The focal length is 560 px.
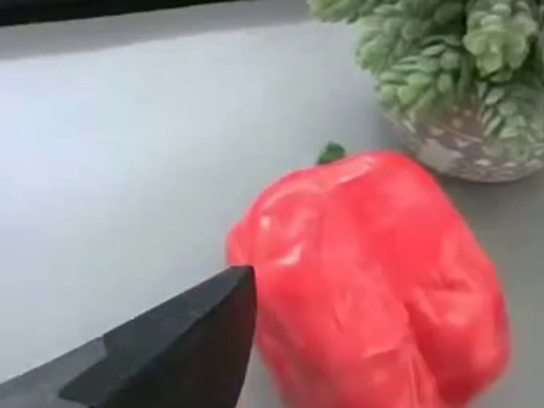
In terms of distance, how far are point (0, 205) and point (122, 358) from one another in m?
0.17

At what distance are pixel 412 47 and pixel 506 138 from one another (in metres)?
0.04

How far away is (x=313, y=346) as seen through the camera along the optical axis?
139mm

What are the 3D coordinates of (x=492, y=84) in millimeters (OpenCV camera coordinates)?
(61, -34, 148)

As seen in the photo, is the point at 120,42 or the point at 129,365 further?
the point at 120,42

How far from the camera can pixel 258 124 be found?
0.24 m

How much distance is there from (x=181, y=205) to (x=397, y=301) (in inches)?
4.32

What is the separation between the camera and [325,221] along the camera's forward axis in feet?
0.49

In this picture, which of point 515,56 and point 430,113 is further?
point 430,113

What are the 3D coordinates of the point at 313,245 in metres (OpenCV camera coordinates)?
(0.011, 0.011, 0.148)

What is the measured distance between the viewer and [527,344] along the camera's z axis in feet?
0.63

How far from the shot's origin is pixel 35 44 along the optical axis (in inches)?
10.55

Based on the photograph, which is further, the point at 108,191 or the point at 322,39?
the point at 322,39

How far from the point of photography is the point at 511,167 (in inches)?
7.50

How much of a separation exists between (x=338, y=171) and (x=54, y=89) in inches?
5.81

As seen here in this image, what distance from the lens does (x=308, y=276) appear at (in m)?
0.14

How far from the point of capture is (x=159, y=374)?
0.245 feet
